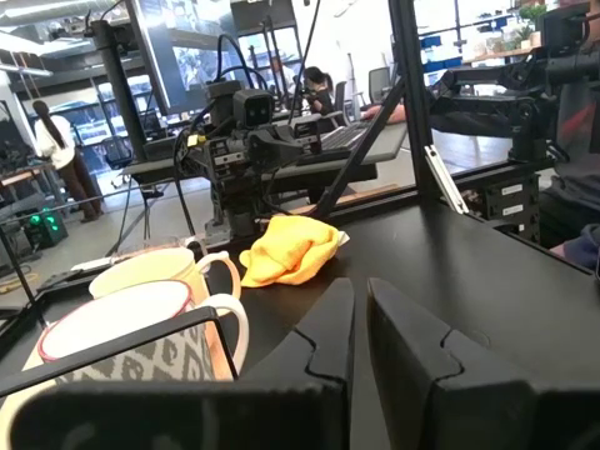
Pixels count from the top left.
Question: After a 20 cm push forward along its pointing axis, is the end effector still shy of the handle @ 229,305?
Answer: no

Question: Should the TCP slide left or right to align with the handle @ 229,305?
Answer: left

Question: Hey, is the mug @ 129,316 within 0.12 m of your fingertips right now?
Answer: no

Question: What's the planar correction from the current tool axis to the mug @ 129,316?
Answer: left 12.2 cm, down 7.1 cm

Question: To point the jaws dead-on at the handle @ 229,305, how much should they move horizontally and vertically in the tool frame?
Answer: left 6.7 cm, down 7.0 cm

